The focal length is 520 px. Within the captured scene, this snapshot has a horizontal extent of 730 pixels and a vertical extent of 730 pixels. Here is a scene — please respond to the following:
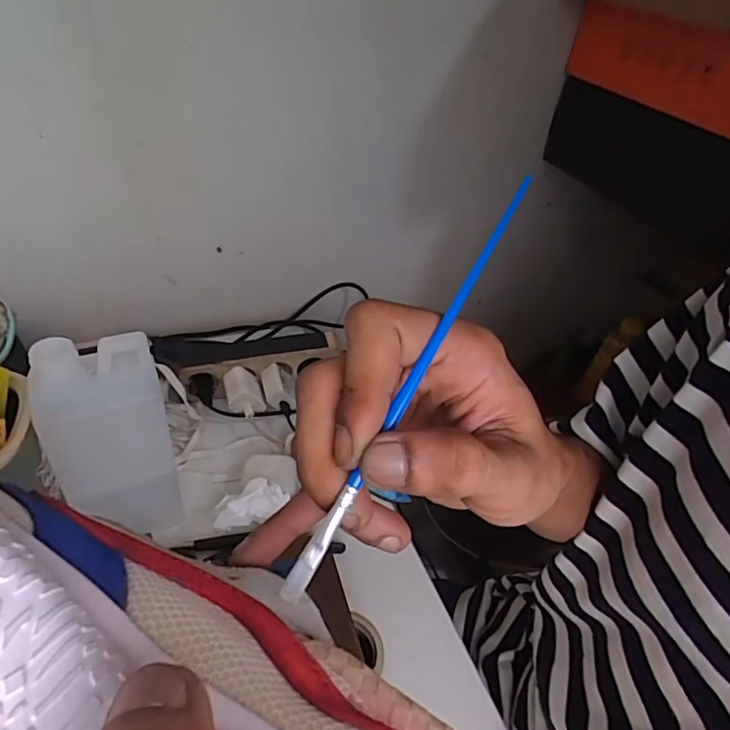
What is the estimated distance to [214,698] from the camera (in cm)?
11.3

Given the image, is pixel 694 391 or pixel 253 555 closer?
pixel 253 555

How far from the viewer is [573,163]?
71.7 cm

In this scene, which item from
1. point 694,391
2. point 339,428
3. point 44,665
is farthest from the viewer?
point 694,391

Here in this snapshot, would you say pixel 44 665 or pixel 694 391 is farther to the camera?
pixel 694 391

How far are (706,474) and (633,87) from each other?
1.759ft

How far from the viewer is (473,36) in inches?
24.48

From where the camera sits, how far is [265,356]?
0.622 meters

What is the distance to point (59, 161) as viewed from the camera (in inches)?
21.08

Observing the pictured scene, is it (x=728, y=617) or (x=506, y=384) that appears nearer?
(x=506, y=384)

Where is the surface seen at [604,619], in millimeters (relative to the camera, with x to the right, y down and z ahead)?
(152, 161, 329)

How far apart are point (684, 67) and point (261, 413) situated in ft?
1.946

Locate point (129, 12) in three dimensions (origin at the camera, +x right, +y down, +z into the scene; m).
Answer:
(-0.228, -0.341, 0.502)

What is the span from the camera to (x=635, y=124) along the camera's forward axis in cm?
64.5

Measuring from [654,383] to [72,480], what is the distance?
0.427 metres

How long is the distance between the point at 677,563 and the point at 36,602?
28.2 centimetres

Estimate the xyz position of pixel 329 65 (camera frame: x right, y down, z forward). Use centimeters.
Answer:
(-4.2, -35.9, 62.0)

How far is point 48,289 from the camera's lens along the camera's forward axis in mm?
640

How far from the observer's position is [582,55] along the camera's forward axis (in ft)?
2.135

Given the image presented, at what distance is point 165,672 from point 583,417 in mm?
354

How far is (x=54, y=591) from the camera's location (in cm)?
11.0

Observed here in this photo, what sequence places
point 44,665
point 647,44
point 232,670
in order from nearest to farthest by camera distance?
point 44,665
point 232,670
point 647,44

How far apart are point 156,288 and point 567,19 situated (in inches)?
24.86
